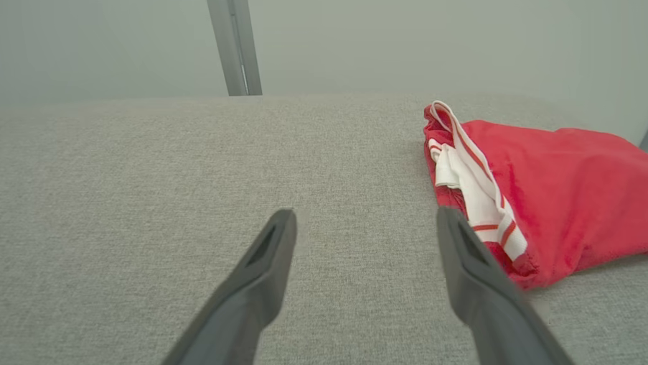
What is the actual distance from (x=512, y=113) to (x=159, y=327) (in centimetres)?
40.5

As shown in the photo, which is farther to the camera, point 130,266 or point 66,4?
point 66,4

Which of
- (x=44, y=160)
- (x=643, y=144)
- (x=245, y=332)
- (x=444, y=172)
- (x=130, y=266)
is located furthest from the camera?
(x=643, y=144)

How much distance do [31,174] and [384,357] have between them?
0.324 meters

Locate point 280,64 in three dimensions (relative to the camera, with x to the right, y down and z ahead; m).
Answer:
(-0.089, -0.248, 0.756)

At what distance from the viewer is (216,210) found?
26.1cm

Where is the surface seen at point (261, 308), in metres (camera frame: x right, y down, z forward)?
(-0.014, 0.028, 0.080)

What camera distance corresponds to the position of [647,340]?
6.73 inches

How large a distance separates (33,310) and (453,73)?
76.1cm

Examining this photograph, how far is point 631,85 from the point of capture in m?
0.731

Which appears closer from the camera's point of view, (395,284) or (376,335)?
(376,335)

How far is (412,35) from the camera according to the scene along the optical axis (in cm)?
70.6

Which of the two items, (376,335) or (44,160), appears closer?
(376,335)

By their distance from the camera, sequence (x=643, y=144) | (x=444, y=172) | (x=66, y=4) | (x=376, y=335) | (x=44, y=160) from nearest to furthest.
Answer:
1. (x=376, y=335)
2. (x=444, y=172)
3. (x=44, y=160)
4. (x=66, y=4)
5. (x=643, y=144)

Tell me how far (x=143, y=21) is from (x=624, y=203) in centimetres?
80.5

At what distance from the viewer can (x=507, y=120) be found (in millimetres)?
383

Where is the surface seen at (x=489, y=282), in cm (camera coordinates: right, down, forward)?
(3.6, 2.2, 7.4)

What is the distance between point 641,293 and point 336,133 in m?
0.267

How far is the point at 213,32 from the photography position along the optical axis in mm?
716

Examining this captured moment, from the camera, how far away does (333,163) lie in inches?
12.06

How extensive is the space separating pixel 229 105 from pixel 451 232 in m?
0.386

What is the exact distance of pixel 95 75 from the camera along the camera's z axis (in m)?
0.773

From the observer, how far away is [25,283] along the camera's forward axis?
0.218 metres
